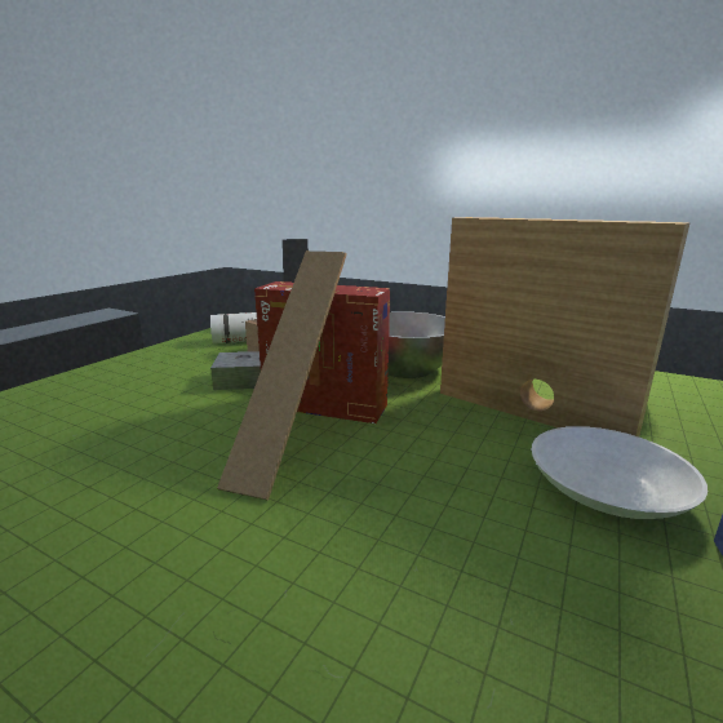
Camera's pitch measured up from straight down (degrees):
71
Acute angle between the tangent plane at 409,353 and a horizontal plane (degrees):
77
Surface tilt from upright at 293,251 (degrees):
33
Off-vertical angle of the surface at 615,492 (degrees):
90
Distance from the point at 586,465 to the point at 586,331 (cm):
12.4
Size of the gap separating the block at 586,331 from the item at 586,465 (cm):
2.4
